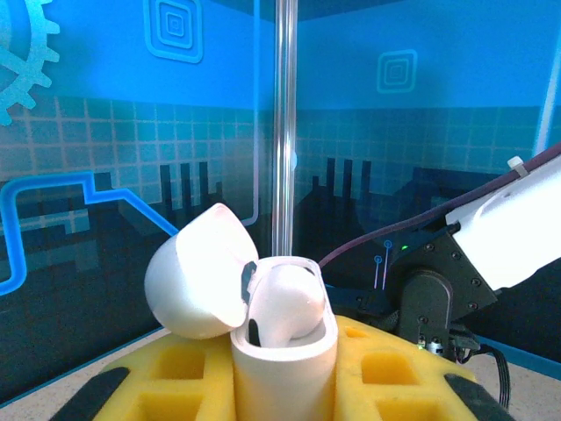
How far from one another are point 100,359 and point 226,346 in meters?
0.590

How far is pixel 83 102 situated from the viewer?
0.492 m

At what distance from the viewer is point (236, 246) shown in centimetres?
8.7

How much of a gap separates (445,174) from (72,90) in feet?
2.046

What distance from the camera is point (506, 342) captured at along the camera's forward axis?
605mm

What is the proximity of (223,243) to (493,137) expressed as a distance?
0.626m

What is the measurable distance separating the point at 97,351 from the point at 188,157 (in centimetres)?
36.9

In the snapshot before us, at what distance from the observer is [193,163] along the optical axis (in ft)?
2.159

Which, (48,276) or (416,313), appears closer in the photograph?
(416,313)

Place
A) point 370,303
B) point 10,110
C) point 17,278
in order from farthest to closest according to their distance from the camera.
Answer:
1. point 17,278
2. point 10,110
3. point 370,303

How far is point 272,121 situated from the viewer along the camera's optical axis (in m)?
0.808

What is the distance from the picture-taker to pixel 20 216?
454 millimetres

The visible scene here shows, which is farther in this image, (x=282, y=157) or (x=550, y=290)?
(x=282, y=157)

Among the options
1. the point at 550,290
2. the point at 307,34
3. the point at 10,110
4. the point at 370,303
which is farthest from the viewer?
the point at 307,34

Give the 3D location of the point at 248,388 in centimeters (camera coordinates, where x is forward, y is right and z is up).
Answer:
(6.1, -0.6, -3.2)

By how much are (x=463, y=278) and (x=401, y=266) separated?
4.1cm

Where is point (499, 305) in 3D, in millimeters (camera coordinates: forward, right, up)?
(603, 390, -170)

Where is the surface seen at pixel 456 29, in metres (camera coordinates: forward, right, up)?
(0.574, 0.300, 0.308)

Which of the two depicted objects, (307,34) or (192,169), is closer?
(192,169)

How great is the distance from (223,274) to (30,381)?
60.1 cm

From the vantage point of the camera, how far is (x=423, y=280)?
229 mm

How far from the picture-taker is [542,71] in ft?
1.685

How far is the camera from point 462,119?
59.2 centimetres
